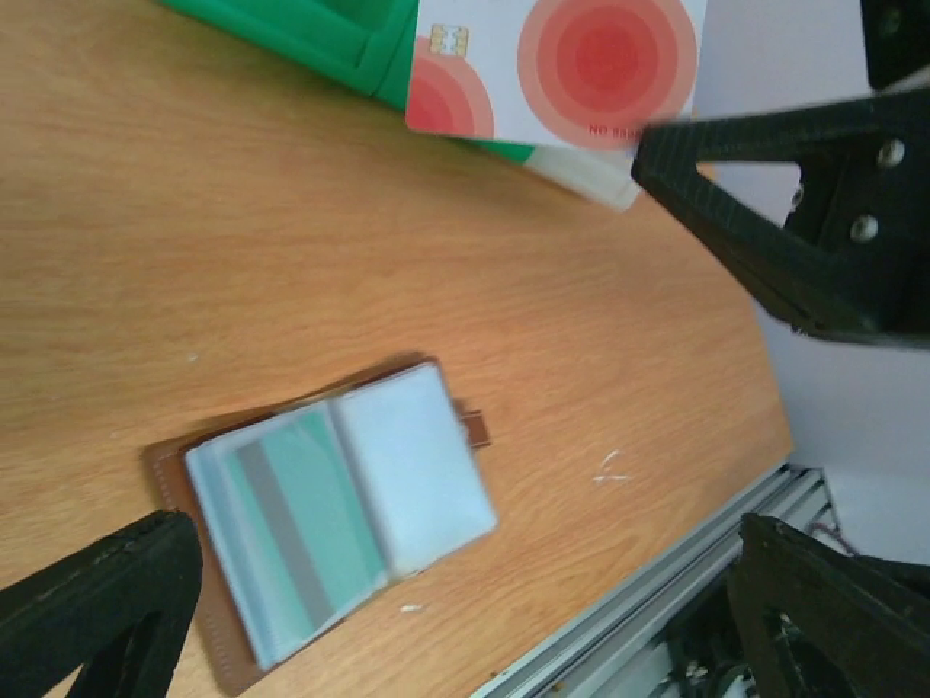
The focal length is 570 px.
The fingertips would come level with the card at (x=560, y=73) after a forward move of 115 mm.
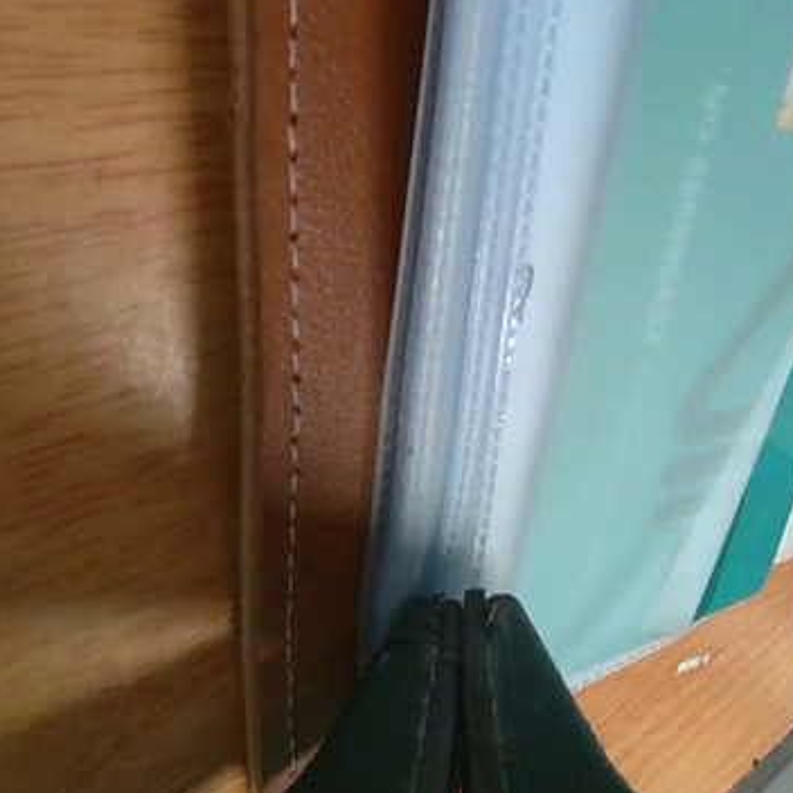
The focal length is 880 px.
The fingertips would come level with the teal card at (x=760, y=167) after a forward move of 21 mm.
